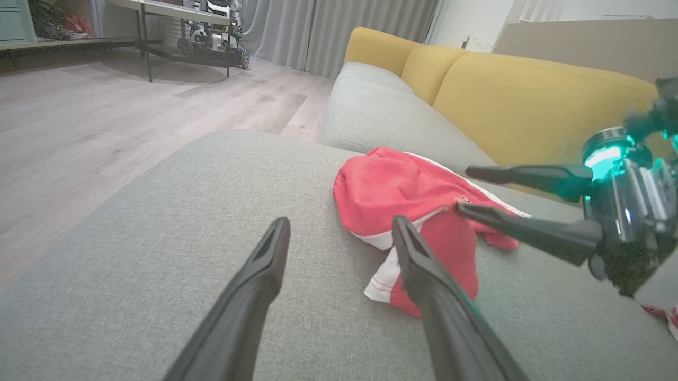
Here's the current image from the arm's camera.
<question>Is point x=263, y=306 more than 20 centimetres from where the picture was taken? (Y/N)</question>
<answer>N</answer>
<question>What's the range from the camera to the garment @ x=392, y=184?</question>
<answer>roughly 28.2 centimetres</answer>
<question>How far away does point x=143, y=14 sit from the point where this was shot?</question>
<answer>roughly 151.5 centimetres</answer>
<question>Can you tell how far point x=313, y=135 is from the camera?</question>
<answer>roughly 157.0 centimetres</answer>
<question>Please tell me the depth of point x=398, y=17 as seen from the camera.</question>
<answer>roughly 319.0 centimetres</answer>
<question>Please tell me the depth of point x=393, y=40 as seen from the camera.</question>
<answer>roughly 256.5 centimetres</answer>
